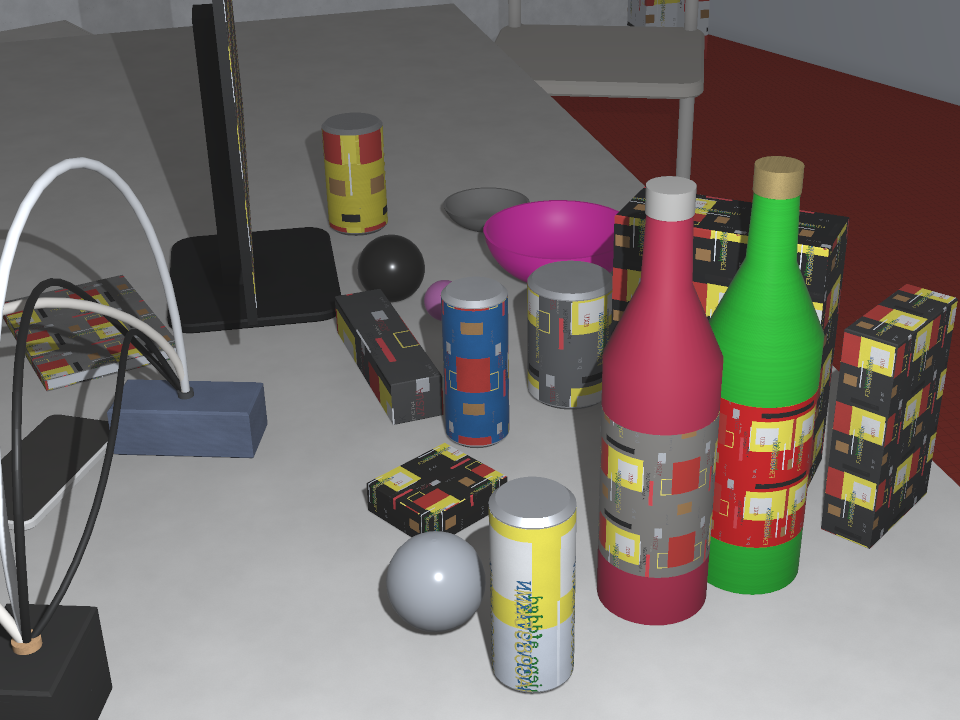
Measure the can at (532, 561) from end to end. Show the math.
Real span ≈ 13.9 cm
Endpoints: (532, 477), (532, 692)
Span in the image = 692 − 477 = 215 px
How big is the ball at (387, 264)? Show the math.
Real span ≈ 6.4 cm
Endpoints: (362, 253), (422, 280)
Span in the image = √((422 − 362)² + (280 − 253)²) = 66 px
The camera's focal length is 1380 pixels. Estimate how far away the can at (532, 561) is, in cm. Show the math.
Depth = focal length × real span / span in the image = 1380 × 13.9 / 215 = 89.2 cm
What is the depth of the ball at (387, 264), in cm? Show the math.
Depth = focal length × real span / span in the image = 1380 × 6.4 / 66 = 133.8 cm
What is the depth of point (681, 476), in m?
0.877
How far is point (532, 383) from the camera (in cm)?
119.4
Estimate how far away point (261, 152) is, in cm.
177.3
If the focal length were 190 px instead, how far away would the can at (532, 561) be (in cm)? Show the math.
Depth = focal length × real span / span in the image = 190 × 13.9 / 215 = 12.3 cm
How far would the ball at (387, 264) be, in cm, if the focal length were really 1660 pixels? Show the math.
Depth = focal length × real span / span in the image = 1660 × 6.4 / 66 = 161.0 cm
